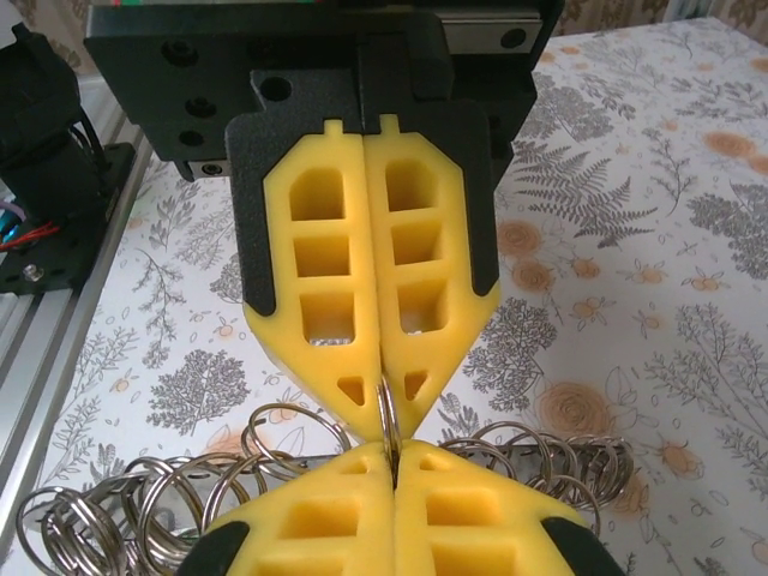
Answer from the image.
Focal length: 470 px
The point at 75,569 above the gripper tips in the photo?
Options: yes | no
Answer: no
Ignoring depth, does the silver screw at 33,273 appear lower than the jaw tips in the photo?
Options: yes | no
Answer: no
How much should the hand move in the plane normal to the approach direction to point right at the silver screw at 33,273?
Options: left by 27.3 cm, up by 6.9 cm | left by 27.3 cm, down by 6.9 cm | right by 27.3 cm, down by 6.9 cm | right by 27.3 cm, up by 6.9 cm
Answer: left by 27.3 cm, down by 6.9 cm
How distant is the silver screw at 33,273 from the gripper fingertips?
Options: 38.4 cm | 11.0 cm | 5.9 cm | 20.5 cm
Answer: 38.4 cm
